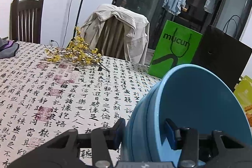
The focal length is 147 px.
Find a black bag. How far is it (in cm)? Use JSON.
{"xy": [223, 57], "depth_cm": 62.6}
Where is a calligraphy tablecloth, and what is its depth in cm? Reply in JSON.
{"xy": [50, 96], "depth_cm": 35.5}
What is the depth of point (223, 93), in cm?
16.8
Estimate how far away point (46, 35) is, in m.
1.269
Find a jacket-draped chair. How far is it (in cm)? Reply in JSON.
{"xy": [116, 33], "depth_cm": 128.5}
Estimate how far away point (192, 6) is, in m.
2.719
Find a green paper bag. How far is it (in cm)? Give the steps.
Location: (175, 51)
Edge pixels: (156, 46), (191, 60)
Size in pixels = sqrt((191 - 156)^2 + (60 - 46)^2) = 38 px
Physical size: about 18.1 cm
Distance = focal length * physical size / size in pixels = 147 * 18.1 / 38 = 70.0 cm
